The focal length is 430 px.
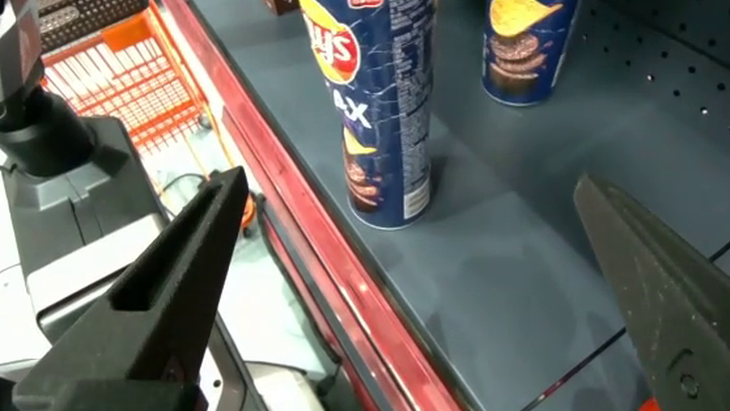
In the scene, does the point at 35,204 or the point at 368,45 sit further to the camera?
the point at 35,204

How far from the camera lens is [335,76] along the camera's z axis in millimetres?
210

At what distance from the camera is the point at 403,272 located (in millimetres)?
306

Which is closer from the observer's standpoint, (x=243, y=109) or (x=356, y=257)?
(x=356, y=257)

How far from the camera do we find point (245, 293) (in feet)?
4.303

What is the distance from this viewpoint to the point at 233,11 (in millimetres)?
506

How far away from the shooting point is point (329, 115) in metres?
0.394

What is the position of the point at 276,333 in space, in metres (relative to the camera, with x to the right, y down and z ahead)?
(-0.249, 0.361, 1.235)

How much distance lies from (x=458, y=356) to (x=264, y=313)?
1082 mm

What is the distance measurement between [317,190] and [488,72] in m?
0.183

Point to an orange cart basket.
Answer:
[111, 66]

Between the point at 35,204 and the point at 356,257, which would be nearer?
the point at 356,257

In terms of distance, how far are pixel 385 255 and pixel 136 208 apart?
0.328m

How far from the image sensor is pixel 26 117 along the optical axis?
452mm

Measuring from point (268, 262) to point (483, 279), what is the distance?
1124 mm

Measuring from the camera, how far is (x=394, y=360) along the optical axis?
301 mm

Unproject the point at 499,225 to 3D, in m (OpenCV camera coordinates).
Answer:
(0.100, 0.015, 0.318)

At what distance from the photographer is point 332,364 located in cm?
115.3
